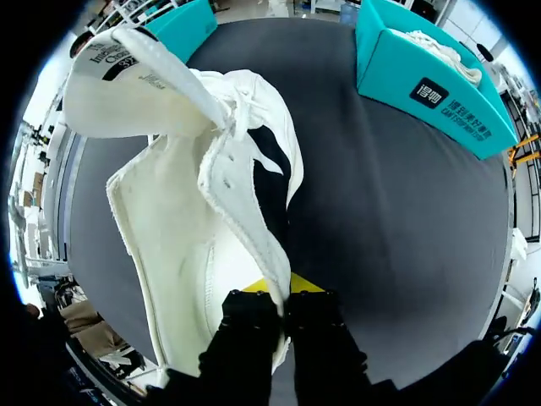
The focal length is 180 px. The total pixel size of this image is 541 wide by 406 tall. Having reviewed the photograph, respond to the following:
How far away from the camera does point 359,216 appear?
22.2cm

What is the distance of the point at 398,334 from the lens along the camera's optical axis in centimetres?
19.7

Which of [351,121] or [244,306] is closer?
[244,306]

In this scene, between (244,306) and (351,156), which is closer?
(244,306)

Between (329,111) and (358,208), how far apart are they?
15.3 cm

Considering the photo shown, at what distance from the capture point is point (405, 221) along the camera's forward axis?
216 millimetres

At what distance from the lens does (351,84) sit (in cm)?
24.0

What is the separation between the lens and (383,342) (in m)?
0.198

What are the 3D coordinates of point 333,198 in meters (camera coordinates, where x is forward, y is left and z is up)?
(0.226, -0.065, 0.013)

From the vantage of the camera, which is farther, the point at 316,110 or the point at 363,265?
the point at 316,110

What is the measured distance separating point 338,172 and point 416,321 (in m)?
0.295

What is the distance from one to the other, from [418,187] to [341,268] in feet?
0.576

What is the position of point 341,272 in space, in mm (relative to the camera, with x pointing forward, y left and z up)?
(217, -77, -86)

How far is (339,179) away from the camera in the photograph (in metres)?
0.228

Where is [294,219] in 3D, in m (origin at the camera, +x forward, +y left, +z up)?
(0.227, -0.014, -0.014)

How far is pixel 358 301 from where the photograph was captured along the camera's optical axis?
21.0 centimetres

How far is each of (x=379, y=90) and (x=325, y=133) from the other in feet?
0.419

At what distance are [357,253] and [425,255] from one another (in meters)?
0.128

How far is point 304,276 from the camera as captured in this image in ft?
0.720

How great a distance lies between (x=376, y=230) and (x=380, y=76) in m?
0.229

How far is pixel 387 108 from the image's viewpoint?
0.232 metres
